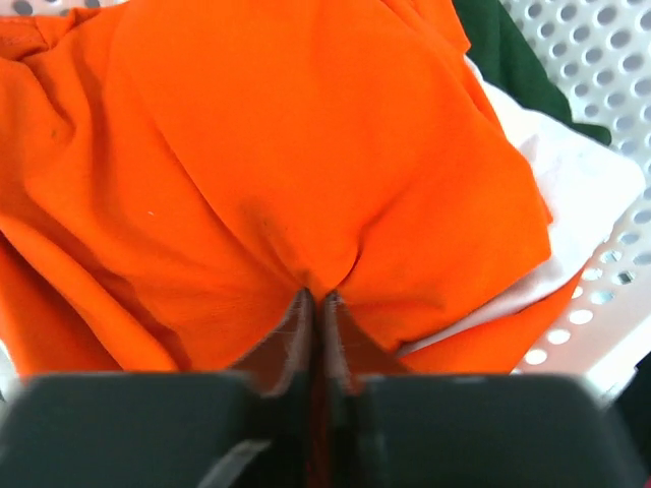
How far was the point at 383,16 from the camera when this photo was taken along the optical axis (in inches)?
5.69

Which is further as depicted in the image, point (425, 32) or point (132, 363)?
point (425, 32)

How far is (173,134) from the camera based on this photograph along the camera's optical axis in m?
0.142

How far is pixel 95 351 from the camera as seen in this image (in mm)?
143

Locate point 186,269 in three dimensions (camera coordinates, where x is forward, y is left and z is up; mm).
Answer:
(142, 49, -9)

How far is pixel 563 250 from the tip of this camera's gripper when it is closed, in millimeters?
101

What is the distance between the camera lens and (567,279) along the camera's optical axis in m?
0.160

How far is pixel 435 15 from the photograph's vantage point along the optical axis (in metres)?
0.174

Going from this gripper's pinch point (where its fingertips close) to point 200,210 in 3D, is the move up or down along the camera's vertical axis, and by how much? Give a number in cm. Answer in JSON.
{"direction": "up", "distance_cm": 3.3}

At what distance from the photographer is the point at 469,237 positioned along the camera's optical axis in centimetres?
13.6

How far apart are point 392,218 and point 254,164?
2.03 inches

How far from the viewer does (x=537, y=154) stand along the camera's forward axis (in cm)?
17.0

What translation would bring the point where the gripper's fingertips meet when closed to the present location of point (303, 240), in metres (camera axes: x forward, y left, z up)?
(-0.013, 0.005, 0.022)

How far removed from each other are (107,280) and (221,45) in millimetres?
94

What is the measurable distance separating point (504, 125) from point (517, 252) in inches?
2.48

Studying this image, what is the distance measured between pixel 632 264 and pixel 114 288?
0.673ft

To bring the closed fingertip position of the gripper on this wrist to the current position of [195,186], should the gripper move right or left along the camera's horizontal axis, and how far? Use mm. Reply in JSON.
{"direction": "left", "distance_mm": 45}

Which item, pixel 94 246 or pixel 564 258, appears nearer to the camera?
pixel 94 246

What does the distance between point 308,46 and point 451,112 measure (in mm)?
57

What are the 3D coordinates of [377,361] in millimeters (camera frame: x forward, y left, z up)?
(83, -11, -24)

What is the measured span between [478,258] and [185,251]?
0.103m

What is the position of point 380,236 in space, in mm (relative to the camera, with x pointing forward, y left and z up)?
(139, -20, 3)

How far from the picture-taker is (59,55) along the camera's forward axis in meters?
0.147

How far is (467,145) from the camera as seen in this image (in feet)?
0.457

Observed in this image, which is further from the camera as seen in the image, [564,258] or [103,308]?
[564,258]
